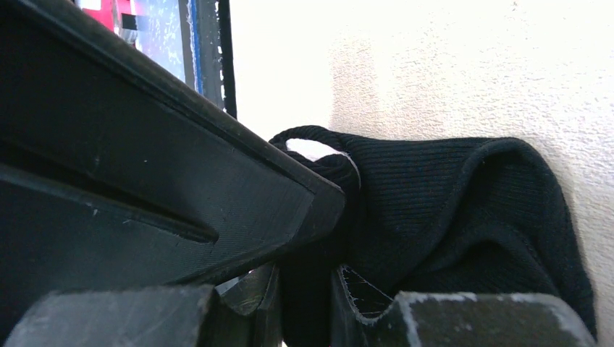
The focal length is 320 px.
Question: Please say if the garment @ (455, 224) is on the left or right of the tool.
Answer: right

